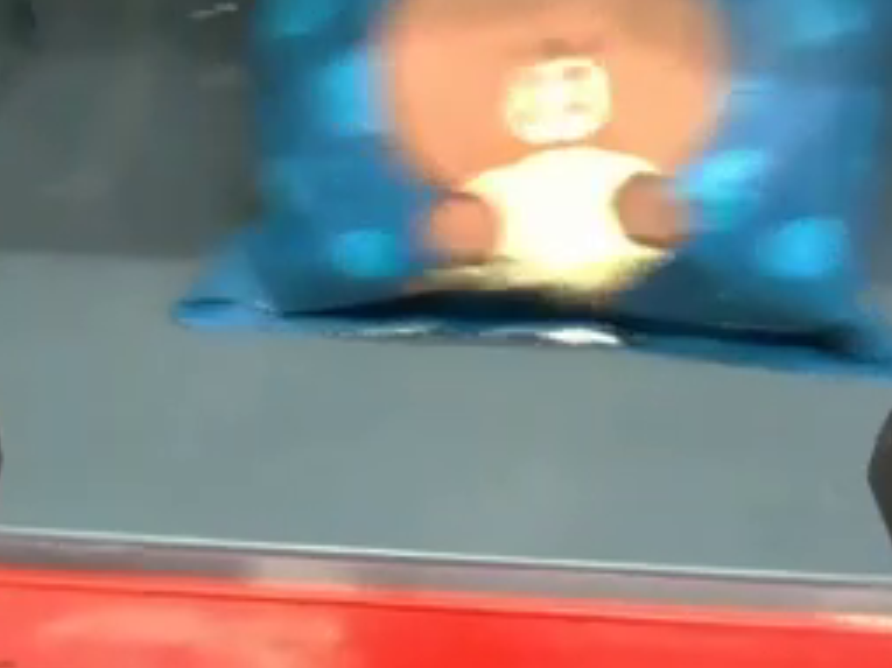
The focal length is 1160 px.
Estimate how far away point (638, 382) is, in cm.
32.1
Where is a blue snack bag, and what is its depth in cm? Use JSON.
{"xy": [582, 40], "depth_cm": 27.9}
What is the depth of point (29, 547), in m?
0.276
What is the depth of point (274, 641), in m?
0.274
